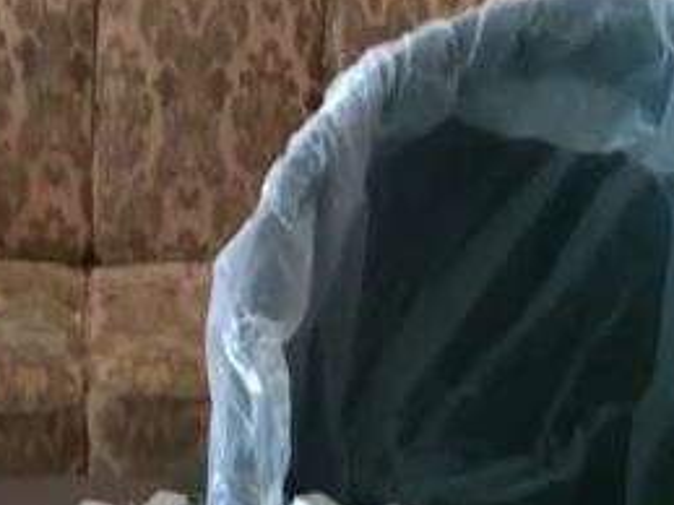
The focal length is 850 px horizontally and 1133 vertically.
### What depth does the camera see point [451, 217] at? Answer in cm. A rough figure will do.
31 cm.

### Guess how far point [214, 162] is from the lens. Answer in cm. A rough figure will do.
191 cm.

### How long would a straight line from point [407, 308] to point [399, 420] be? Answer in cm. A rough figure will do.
3 cm.

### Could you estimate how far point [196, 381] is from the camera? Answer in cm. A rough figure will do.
133 cm.

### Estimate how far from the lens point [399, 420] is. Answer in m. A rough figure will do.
0.32 m.

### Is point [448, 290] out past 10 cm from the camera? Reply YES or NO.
YES.

